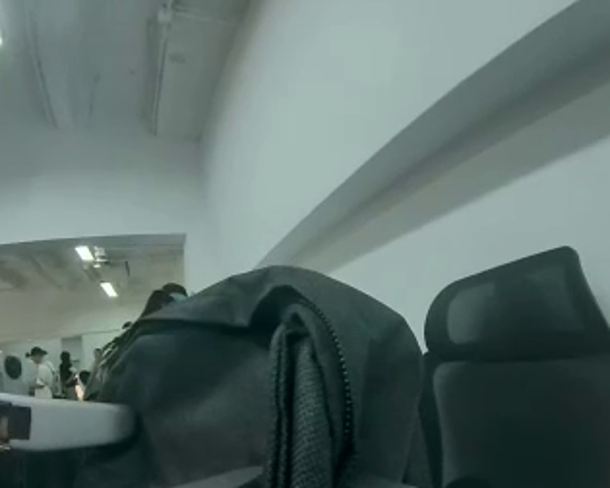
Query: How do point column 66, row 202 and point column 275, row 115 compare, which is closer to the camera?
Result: Point column 275, row 115
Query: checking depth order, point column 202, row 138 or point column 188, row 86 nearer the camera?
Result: Point column 188, row 86
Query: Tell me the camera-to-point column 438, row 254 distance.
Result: 2.3 ft
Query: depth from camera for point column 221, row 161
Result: 6.7 ft
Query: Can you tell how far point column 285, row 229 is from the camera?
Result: 3.7 ft
